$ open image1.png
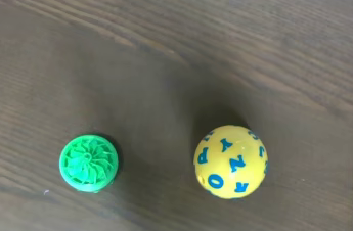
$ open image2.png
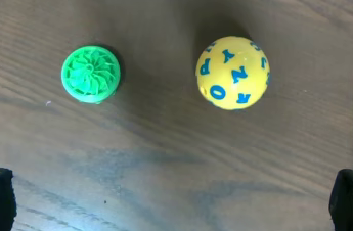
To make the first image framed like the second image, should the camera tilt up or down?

Down

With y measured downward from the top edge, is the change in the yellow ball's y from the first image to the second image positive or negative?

Negative

